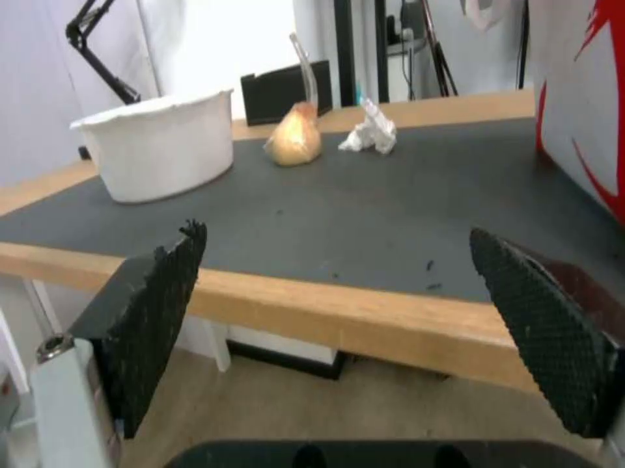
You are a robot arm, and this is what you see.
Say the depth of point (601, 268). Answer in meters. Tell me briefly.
The camera sees point (601, 268) at a depth of 0.200 meters.

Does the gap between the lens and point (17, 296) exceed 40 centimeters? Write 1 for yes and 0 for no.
1

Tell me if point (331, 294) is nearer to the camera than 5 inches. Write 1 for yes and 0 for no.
0

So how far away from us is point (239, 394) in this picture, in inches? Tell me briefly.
The camera sees point (239, 394) at a depth of 46.1 inches.

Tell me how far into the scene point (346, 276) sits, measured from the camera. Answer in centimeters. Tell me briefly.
Point (346, 276) lies at roughly 24.4 centimeters from the camera.

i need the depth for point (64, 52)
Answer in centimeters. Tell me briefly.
The z-distance from the camera to point (64, 52) is 117.6 centimeters.

